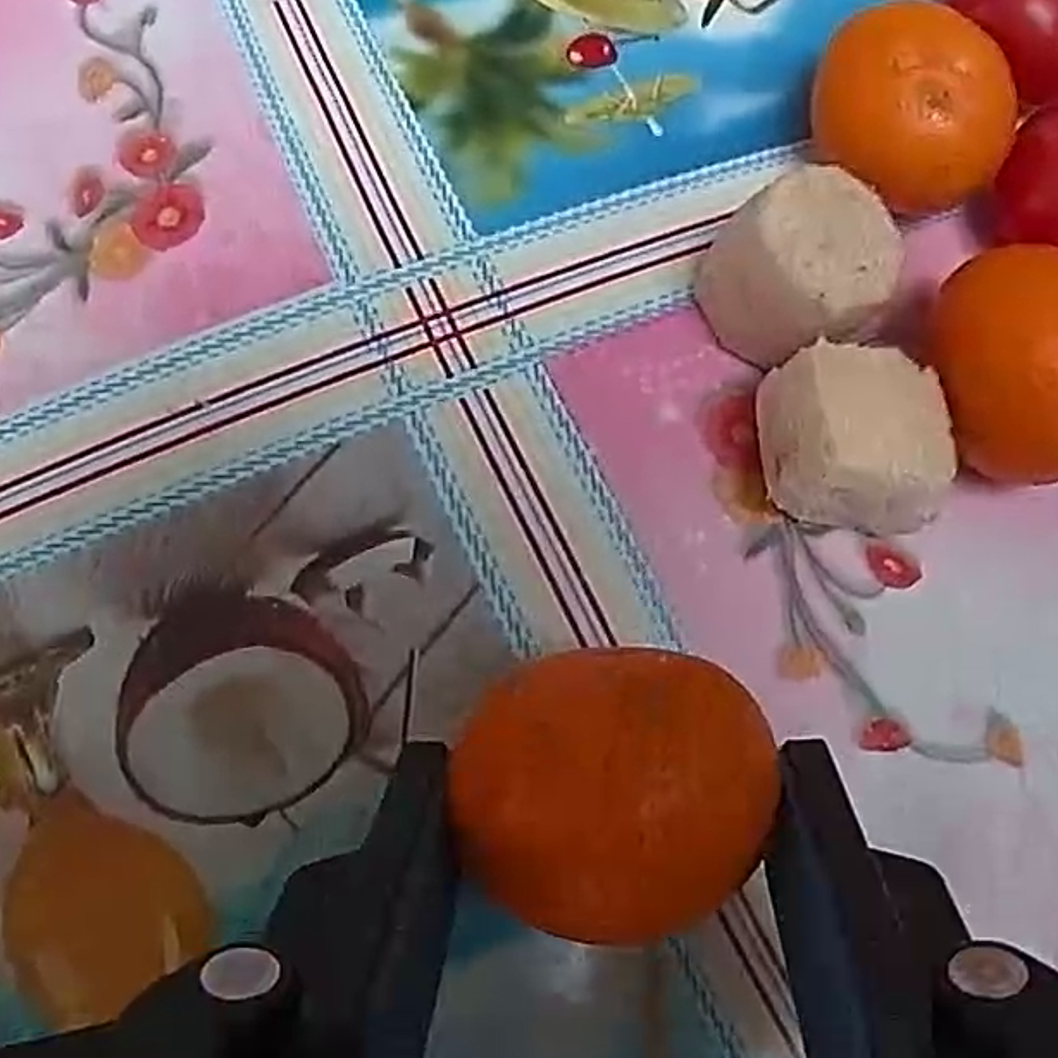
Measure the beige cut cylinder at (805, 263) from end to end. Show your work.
True span: about 3.1 cm
Opposite edges: (709, 324), (887, 213)
Span in pixels = sqrt((887 - 709)^2 + (324 - 213)^2) = 210 px
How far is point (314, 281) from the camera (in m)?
0.152
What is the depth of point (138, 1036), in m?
0.066
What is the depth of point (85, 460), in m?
0.136
